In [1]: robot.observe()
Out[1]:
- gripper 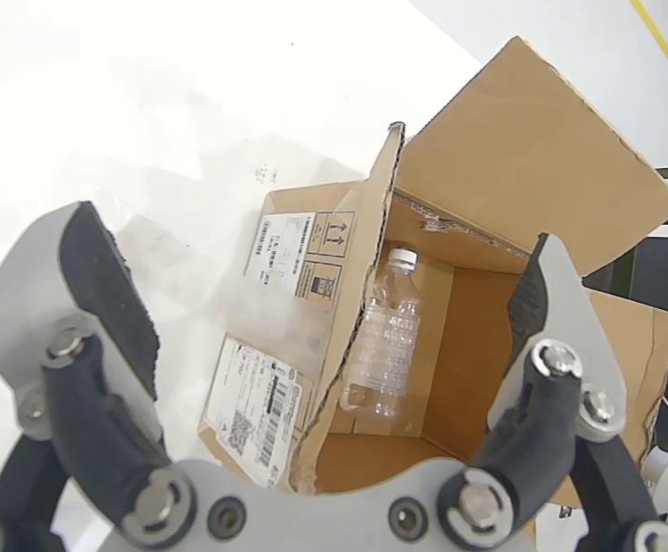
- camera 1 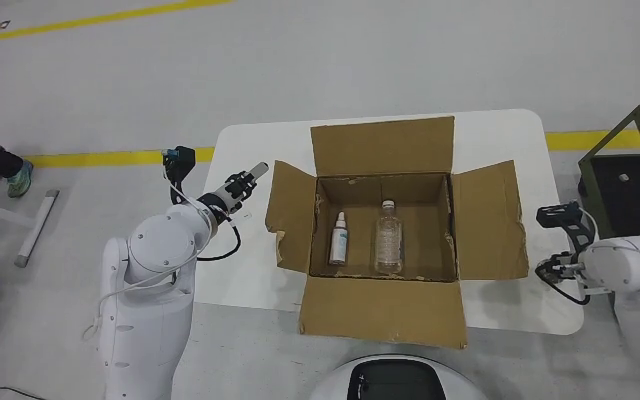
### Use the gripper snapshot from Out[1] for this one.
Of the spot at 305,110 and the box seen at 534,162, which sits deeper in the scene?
The spot at 305,110.

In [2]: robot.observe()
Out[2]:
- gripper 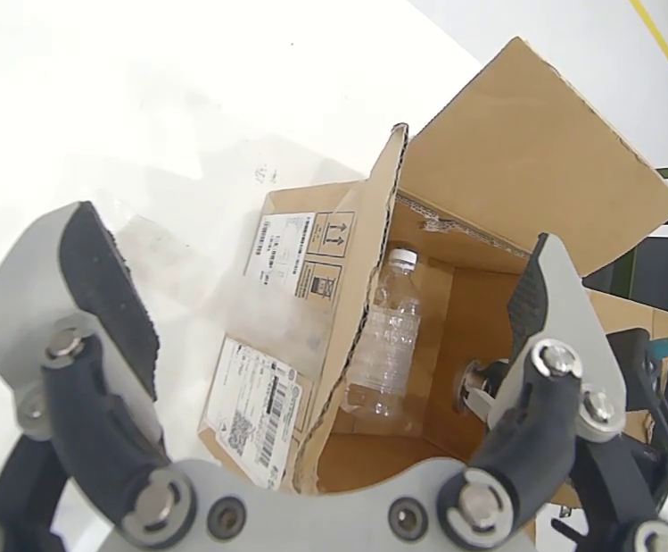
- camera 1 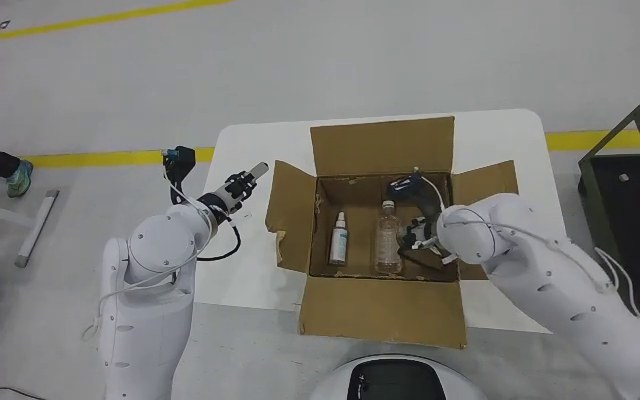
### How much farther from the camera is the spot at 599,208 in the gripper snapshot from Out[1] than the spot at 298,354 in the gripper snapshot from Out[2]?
2.6 inches.

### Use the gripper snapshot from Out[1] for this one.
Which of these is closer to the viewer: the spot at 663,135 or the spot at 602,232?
The spot at 602,232.

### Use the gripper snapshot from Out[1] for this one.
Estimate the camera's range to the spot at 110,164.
Approx. 13.1 inches.

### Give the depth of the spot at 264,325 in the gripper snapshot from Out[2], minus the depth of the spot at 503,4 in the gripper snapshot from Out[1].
-49.2 inches.

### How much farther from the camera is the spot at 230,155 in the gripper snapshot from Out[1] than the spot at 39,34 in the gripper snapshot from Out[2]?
4.0 inches.

